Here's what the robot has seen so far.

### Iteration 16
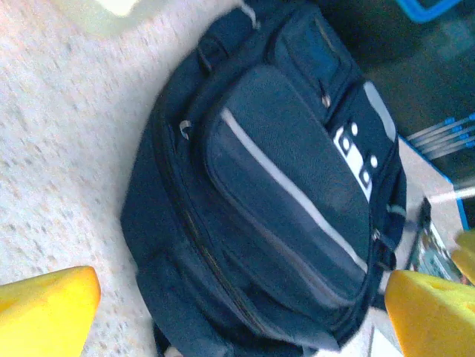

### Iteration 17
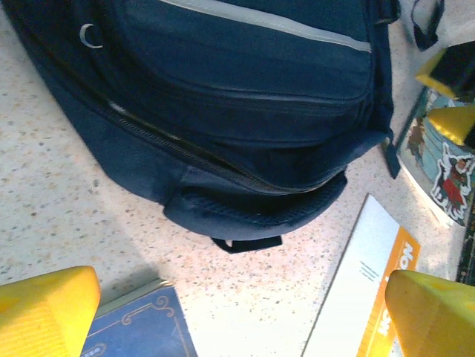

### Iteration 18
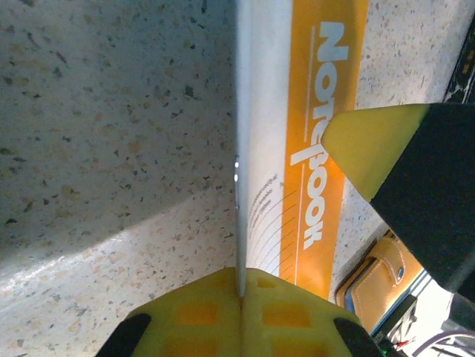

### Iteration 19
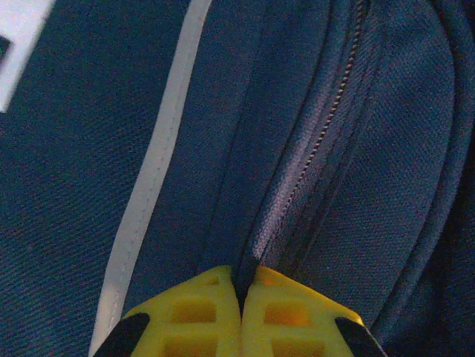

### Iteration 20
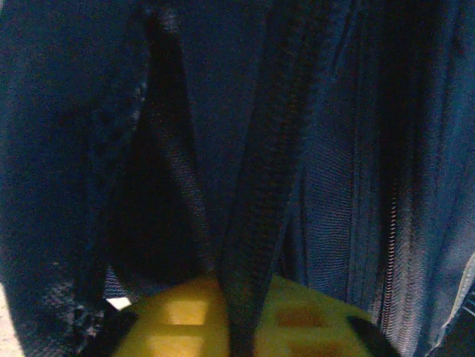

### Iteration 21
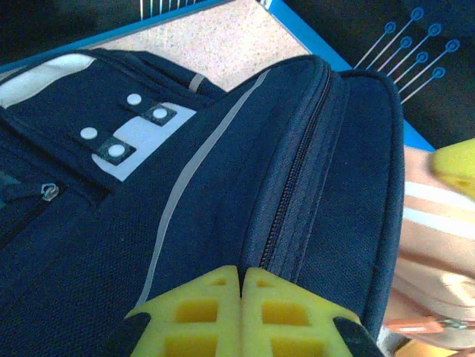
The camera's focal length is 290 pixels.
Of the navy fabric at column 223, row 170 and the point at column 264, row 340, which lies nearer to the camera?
point at column 264, row 340

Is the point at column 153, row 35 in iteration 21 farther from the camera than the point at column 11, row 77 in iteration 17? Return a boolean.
true

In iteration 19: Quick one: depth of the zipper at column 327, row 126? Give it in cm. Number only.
8.9

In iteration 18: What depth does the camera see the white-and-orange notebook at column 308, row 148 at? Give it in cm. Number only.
14.6

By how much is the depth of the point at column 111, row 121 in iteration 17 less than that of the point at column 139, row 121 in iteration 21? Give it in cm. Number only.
15.6

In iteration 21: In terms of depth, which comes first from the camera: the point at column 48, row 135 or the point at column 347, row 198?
point at column 347, row 198

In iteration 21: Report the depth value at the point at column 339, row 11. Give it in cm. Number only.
53.6

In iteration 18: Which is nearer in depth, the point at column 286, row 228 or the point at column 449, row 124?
point at column 449, row 124

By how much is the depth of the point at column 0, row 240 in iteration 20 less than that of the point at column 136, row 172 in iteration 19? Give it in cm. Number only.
4.2

